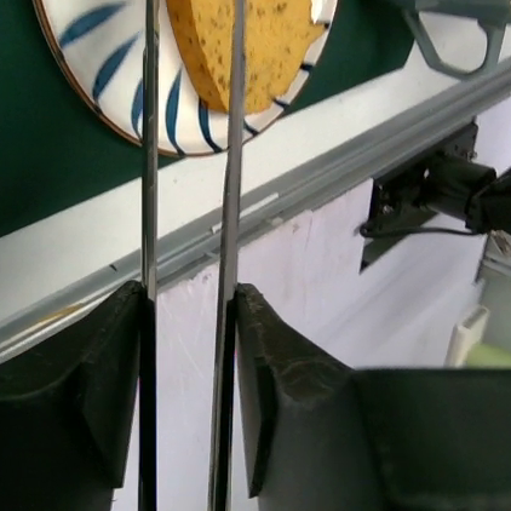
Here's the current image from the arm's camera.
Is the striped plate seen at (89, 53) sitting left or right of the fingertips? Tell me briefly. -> Left, judging by the image.
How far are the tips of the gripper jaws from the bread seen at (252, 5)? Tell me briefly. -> Distance is 175 millimeters.
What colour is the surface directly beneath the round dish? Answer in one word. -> Green
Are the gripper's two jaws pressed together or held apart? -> The two jaws are held apart, with a gap between them.
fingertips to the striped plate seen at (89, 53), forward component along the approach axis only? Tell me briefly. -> Close to 130 millimeters.
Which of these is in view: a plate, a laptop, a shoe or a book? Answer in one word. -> Plate
